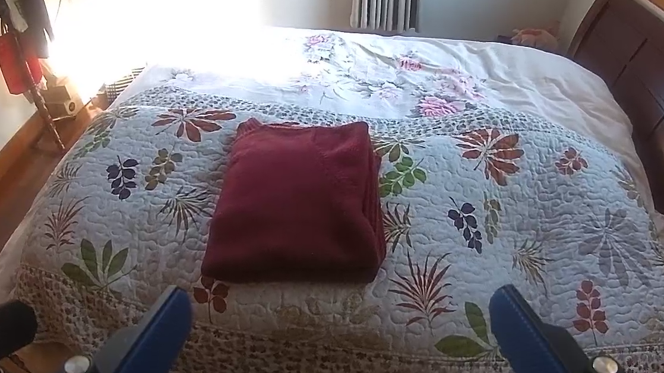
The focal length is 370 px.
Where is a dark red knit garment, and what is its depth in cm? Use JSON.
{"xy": [298, 214], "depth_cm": 47.3}
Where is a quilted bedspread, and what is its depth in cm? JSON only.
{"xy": [493, 198], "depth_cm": 63.9}
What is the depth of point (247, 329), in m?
0.456
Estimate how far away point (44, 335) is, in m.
0.498
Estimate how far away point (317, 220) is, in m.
0.465
